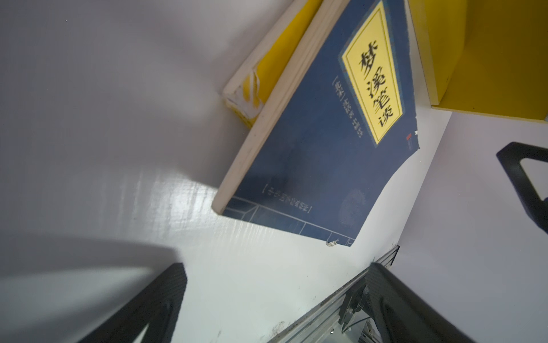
If the navy book near x=341, y=139 were shoved straight away from the yellow book near x=248, y=89, which way would it slide in the camera's view, right or left?
Right
If the photo were rotated 180 degrees, which side of the yellow book near x=248, y=89 would the navy book near x=341, y=139 be on, left or right?
Left
At a constant speed, which of the yellow book near x=248, y=89 or the navy book near x=341, y=139 would the camera reach sooner if heading straight for it?
The yellow book
